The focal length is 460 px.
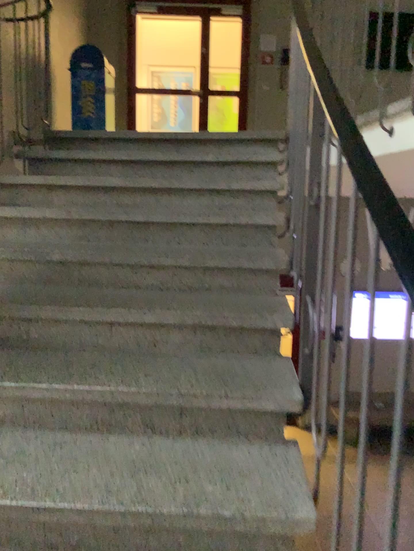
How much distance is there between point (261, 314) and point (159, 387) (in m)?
0.44

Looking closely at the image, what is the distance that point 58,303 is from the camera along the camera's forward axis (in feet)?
6.02

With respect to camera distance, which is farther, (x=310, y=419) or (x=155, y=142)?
(x=155, y=142)

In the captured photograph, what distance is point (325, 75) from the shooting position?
1.50 metres

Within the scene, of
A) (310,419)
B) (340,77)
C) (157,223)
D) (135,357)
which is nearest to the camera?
(310,419)

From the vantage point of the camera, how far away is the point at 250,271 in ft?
6.37

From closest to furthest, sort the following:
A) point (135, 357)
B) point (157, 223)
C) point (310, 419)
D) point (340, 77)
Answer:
1. point (310, 419)
2. point (135, 357)
3. point (157, 223)
4. point (340, 77)

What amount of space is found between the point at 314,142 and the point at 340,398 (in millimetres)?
769

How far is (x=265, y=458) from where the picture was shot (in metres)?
1.29

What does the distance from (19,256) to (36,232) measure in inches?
9.1

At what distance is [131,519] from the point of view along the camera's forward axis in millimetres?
1082

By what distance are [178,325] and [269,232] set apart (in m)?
0.82

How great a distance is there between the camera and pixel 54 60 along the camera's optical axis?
3.46 metres

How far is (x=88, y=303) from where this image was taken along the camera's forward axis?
1.83m

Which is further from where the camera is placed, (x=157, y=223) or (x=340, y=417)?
(x=157, y=223)

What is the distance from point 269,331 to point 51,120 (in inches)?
101

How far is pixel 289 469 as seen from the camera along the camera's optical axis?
1.24m

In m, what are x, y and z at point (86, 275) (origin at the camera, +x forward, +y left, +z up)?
(1.97, 0.52, -0.03)

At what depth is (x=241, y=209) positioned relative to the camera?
2361 millimetres

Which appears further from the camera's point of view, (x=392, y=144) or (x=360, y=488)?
(x=392, y=144)

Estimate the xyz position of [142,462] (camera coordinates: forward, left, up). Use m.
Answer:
(1.24, 0.17, -0.53)

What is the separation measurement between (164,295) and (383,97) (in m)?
1.36

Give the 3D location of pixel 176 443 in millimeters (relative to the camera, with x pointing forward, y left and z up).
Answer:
(1351, 87, -515)
